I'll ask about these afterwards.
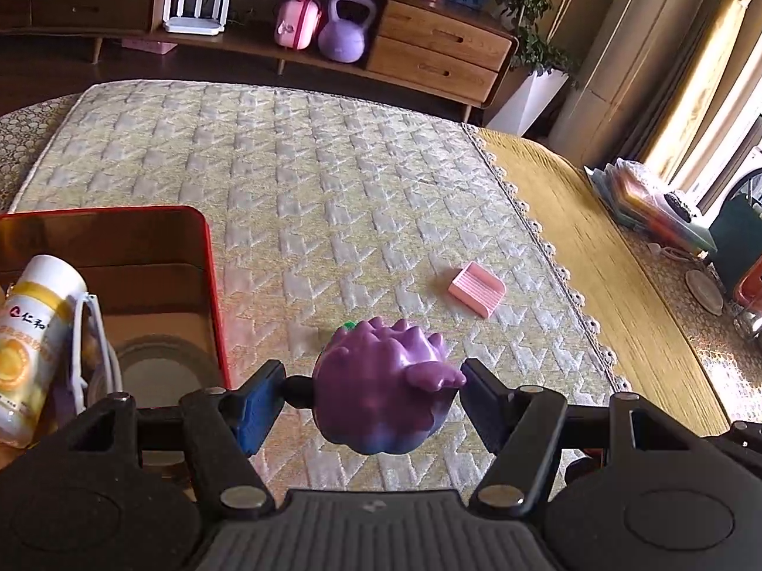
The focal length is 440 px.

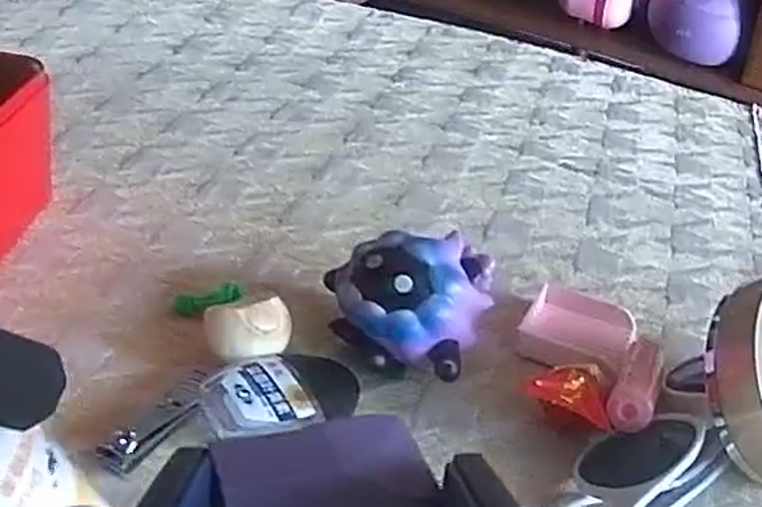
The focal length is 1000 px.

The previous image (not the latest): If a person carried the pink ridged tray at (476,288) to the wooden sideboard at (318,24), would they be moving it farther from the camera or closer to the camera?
farther
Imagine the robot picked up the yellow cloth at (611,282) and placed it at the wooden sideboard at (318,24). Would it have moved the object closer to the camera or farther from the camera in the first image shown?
farther
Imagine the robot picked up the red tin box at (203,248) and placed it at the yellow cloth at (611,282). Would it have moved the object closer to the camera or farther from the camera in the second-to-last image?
farther
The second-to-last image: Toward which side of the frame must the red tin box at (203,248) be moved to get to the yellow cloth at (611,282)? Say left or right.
right
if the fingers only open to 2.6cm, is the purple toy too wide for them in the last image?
yes
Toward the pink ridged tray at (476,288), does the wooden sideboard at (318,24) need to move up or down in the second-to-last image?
down
